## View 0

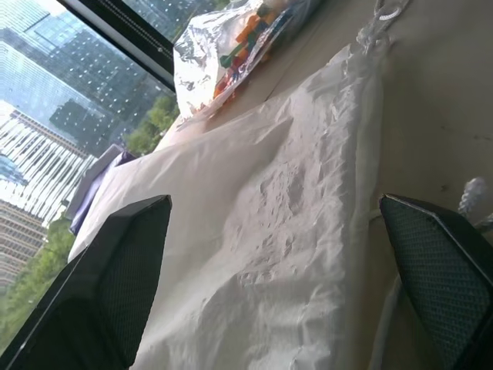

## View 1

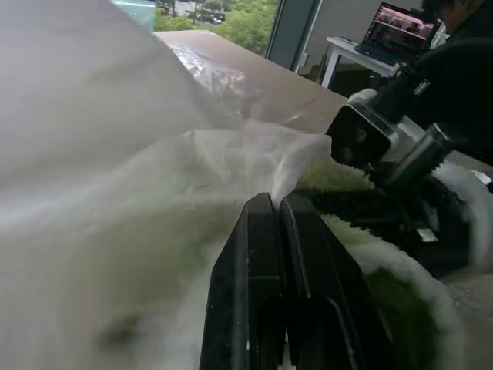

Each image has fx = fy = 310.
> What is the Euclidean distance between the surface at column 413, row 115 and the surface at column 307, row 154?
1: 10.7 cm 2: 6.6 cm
2
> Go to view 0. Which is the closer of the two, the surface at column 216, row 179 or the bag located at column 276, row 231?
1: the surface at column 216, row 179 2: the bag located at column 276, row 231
2
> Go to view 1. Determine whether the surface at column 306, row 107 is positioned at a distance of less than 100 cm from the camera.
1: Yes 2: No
1
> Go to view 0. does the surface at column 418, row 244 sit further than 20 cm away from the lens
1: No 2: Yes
1
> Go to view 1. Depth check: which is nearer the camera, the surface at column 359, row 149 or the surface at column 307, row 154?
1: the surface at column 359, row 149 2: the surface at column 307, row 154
2
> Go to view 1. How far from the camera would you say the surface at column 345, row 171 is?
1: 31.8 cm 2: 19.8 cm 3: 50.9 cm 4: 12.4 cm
4
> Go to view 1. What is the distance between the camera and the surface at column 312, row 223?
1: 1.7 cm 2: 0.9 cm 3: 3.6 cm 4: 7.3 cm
4
